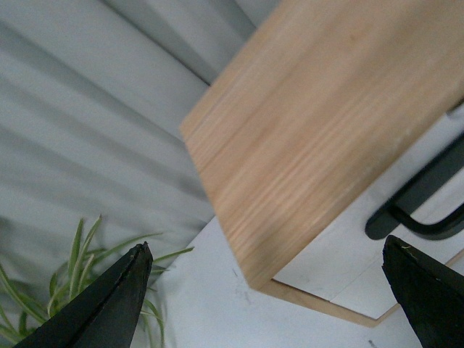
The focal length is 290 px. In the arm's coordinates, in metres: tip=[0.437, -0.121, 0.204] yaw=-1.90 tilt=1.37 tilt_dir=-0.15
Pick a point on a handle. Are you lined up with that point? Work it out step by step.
Handle: at (416, 207)
Going straight down, the gripper lands at: (339, 297)
Offset right in the picture ≈ 0.048 m
Offset up in the picture ≈ 0.058 m
Picture right, in the arm's axes = (cos(yaw), sin(yaw)) = (cos(-1.90), sin(-1.90)) = (-0.323, -0.946)
Picture up, in the arm's axes = (-sin(yaw), cos(yaw)) = (0.946, -0.323)
Move = offset right * picture right + offset up * picture up = 0.048 * (-0.323, -0.946) + 0.058 * (0.946, -0.323) = (0.039, -0.064) m
Goal = tip + move = (0.437, -0.121) + (0.039, -0.064) = (0.476, -0.185) m
Length of the move = sqrt(0.039^2 + (-0.064)^2) = 0.075 m
Lined up (within 0.02 m)? 0.075 >= 0.02, so no
